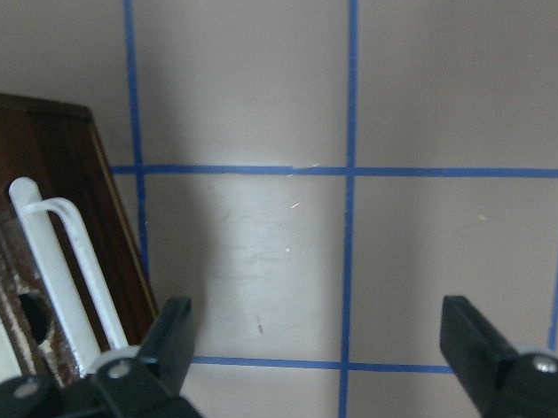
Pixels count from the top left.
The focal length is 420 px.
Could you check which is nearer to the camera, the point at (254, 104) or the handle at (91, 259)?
handle at (91, 259)
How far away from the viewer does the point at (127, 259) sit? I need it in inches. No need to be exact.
18
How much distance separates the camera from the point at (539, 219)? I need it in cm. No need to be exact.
45
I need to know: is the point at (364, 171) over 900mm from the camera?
No
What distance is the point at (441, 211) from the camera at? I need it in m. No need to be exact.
0.46
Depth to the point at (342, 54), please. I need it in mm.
435
